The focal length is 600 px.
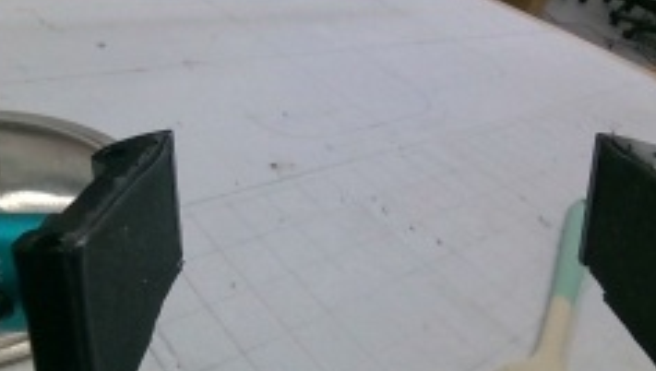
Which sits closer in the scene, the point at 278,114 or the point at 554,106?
the point at 278,114

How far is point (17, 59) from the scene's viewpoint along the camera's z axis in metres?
0.34

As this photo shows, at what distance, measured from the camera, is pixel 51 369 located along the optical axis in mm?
70

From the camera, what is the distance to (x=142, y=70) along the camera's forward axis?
36.0 cm

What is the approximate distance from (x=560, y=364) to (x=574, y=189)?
153 millimetres

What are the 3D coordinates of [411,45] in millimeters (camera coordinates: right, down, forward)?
(72, -122, 517)

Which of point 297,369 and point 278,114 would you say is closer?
point 297,369

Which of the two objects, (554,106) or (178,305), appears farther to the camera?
(554,106)

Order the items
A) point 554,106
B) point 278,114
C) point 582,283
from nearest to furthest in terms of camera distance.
1. point 582,283
2. point 278,114
3. point 554,106

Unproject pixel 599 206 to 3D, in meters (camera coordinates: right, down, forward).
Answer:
(0.045, 0.003, 0.099)

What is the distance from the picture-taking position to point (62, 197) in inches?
9.13

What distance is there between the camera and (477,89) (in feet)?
1.53

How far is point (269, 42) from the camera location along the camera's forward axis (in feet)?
1.46

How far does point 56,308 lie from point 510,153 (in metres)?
0.35

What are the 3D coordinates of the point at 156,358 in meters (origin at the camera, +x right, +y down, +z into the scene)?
(-0.056, 0.056, 0.198)

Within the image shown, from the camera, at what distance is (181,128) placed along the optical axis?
316mm

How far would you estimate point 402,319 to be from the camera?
23.8 cm

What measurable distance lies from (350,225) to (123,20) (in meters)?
0.25

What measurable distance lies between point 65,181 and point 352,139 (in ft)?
0.54

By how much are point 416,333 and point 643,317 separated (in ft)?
0.50

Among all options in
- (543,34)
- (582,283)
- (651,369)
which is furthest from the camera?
(543,34)

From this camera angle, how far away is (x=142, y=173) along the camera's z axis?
8.5 centimetres
